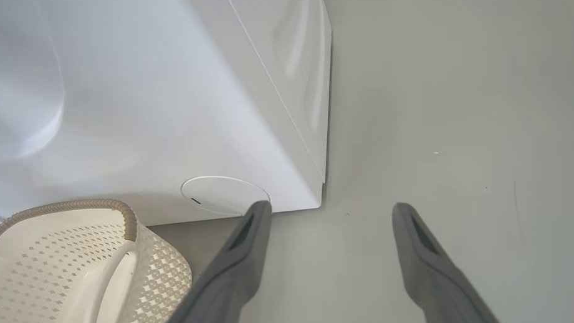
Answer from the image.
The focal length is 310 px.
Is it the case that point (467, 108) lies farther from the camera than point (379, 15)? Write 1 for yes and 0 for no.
0
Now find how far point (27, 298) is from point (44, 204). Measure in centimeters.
14.3
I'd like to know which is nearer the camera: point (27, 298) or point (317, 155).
point (317, 155)
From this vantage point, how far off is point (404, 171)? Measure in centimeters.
38.5
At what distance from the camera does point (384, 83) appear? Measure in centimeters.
48.3
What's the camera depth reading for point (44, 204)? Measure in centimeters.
45.1
